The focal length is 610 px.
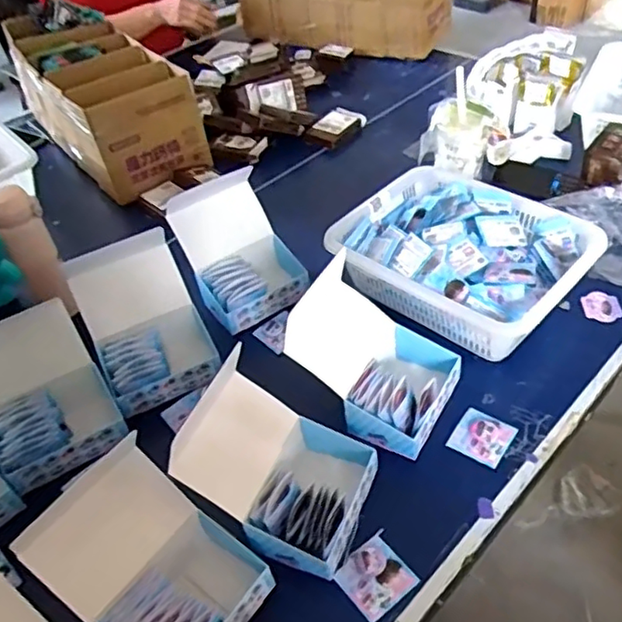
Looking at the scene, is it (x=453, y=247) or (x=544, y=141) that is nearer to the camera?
(x=453, y=247)

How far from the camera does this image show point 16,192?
2.933 feet

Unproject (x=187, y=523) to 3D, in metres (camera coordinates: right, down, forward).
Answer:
(-0.130, 0.225, 0.644)

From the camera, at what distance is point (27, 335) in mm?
758

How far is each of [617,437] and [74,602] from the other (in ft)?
4.489

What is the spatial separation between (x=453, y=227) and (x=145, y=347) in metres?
0.487

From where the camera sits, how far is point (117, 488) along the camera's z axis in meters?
0.622

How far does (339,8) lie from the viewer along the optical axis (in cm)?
167.0

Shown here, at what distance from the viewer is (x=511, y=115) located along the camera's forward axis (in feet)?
4.227

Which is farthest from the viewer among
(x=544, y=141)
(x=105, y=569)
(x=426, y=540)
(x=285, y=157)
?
(x=285, y=157)

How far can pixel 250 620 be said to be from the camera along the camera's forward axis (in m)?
0.636

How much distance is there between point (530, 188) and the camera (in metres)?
1.217

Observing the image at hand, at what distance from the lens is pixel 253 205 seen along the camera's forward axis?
0.986m

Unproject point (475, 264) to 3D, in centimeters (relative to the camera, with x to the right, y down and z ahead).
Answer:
(23.7, -6.6, 86.5)

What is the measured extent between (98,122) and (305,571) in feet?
2.908

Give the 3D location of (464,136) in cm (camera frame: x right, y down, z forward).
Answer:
(27.1, -30.6, 106.5)

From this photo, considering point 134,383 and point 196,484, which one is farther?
point 134,383

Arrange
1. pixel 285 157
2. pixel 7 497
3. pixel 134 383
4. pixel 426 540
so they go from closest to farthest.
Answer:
pixel 426 540
pixel 7 497
pixel 134 383
pixel 285 157

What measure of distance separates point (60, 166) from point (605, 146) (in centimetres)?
116.3

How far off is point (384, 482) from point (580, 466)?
995mm

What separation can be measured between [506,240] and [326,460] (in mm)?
431

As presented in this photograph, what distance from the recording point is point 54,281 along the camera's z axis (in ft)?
3.500

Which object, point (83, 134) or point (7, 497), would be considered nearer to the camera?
point (7, 497)
